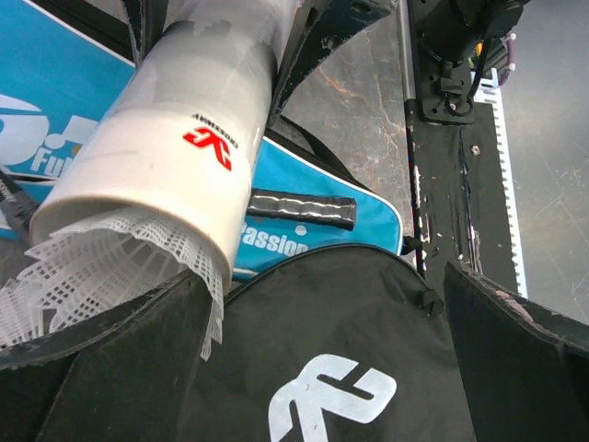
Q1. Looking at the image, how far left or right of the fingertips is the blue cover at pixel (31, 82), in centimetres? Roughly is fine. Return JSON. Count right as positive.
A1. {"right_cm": -24}

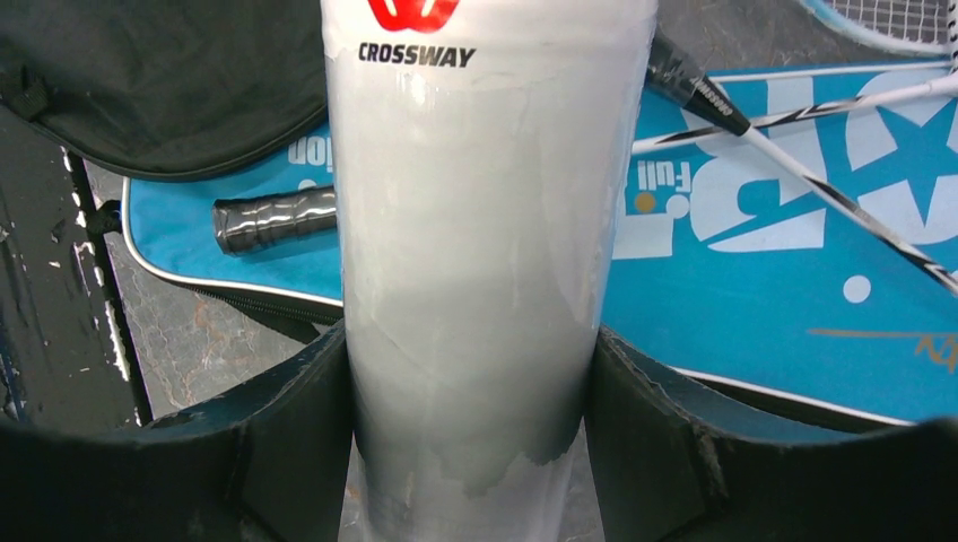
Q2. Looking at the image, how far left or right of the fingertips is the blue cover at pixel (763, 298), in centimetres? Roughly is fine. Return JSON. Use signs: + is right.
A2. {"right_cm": 17}

